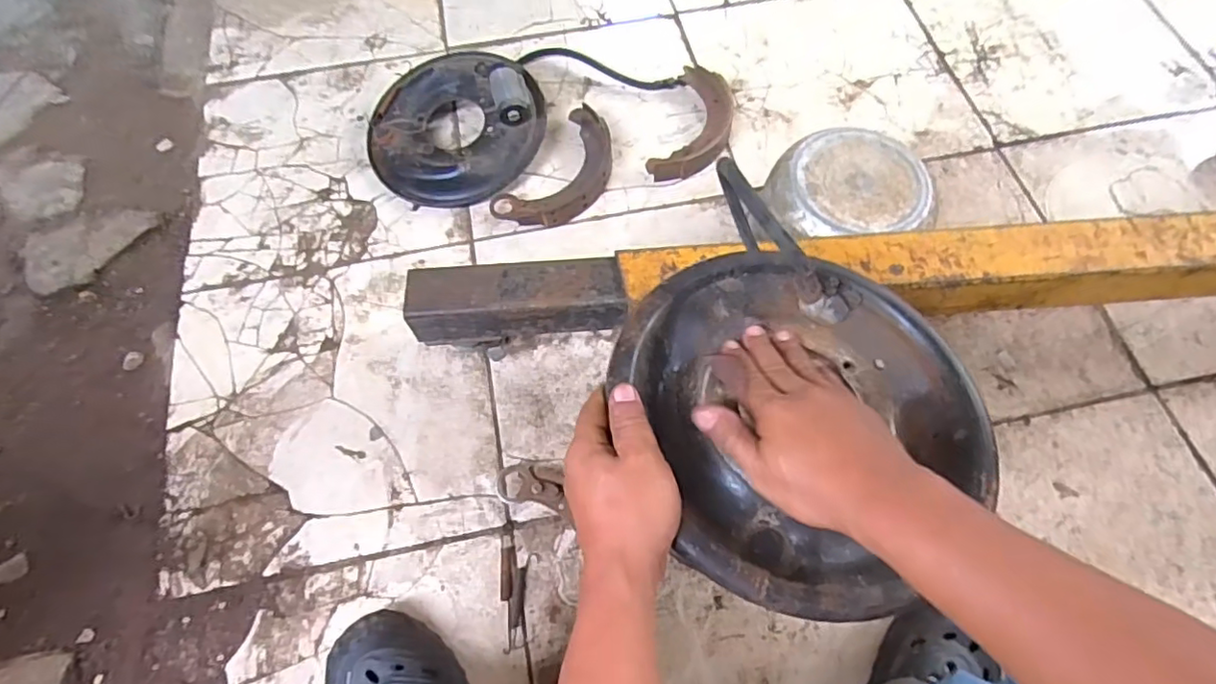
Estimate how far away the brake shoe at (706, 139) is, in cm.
93.9
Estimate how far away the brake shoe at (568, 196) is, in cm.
90.7
